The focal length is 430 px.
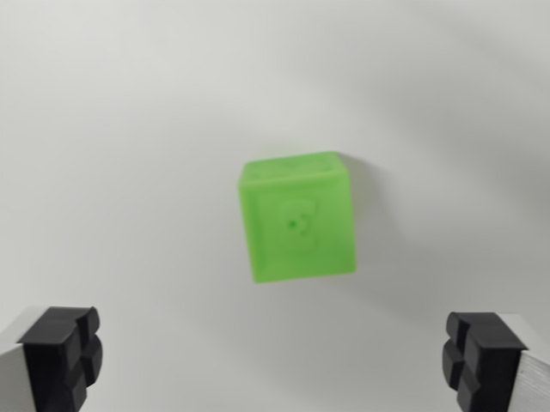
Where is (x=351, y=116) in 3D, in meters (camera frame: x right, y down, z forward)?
(0.040, -0.051, 0.246)

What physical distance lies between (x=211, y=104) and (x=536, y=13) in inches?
7.08

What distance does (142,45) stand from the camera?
0.771 feet

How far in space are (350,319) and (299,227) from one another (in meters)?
0.101

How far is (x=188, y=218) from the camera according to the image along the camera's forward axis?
263 mm

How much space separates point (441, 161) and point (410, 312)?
9.9cm

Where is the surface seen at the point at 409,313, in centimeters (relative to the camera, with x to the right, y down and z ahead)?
(8.2, 6.9, 28.2)

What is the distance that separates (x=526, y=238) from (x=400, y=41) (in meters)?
0.142

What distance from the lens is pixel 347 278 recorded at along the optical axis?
275mm

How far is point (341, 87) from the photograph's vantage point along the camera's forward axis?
0.242 meters

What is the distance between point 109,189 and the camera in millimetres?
257

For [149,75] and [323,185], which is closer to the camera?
[323,185]

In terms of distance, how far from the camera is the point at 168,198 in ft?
0.851

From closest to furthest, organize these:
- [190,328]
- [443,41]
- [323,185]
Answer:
[323,185] → [443,41] → [190,328]

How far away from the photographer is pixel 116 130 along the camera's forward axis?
0.248m

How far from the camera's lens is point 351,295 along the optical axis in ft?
0.913

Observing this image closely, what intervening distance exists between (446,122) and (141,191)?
0.181 m

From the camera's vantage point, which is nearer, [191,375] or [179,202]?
[179,202]

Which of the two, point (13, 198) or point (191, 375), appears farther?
point (191, 375)

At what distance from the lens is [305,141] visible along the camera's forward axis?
250 mm

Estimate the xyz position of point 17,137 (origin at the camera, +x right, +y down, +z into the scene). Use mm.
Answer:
(-150, -39, 248)

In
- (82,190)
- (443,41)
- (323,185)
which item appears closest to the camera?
(323,185)

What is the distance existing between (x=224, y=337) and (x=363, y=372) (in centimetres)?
9.7
